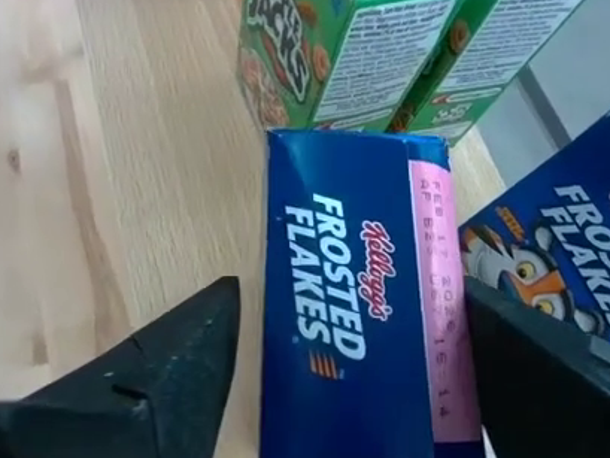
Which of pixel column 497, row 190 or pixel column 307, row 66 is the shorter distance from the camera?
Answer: pixel column 307, row 66
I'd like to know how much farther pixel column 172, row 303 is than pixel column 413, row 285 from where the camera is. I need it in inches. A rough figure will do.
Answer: 4
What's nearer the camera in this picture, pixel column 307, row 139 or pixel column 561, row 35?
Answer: pixel column 307, row 139
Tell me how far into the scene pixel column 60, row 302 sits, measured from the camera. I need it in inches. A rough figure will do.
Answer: 13
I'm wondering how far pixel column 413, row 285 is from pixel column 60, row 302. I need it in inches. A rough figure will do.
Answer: 12
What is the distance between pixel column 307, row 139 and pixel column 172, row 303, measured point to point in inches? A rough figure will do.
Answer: 5
